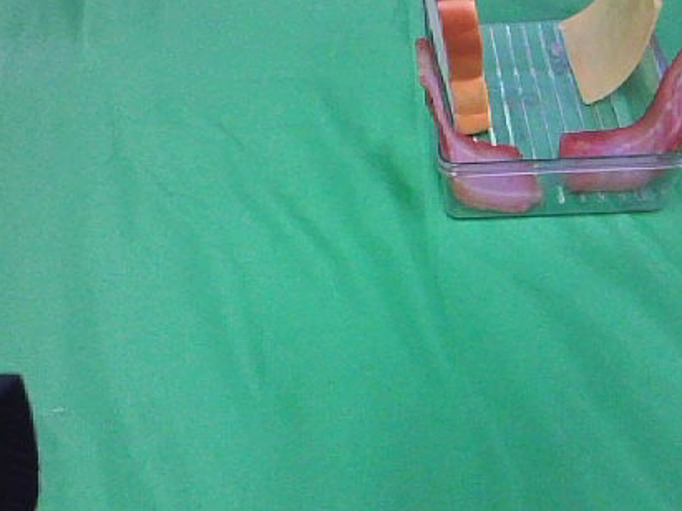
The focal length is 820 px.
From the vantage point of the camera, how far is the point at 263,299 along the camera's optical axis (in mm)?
434

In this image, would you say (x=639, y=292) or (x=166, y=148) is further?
(x=166, y=148)

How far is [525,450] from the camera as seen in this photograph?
0.376 m

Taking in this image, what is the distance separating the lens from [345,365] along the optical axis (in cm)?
40.7

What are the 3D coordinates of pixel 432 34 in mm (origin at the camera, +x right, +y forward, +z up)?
(53, 467, 128)

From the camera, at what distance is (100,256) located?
458mm

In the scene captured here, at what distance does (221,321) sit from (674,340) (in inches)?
8.94

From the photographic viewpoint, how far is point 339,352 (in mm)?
412

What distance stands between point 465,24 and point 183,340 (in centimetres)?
21.8

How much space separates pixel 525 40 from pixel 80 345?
341mm

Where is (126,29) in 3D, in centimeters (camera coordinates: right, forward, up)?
(-15.1, 57.8, 16.0)

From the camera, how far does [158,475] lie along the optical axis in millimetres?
381

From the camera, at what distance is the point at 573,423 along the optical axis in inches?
15.02

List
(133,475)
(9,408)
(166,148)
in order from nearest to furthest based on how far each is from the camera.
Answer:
(9,408) < (133,475) < (166,148)

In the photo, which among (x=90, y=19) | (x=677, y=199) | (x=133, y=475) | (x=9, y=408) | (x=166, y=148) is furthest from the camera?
(x=90, y=19)

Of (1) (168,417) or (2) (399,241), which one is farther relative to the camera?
(2) (399,241)

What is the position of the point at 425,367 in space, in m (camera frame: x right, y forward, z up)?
(0.041, 0.403, -0.055)

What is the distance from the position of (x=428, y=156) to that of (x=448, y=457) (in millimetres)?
187

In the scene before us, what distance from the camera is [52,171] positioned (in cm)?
49.9

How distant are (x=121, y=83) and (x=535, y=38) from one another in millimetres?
278

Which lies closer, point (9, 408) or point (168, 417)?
point (9, 408)

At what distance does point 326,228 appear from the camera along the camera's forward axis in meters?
0.459

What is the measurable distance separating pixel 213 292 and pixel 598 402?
201 mm
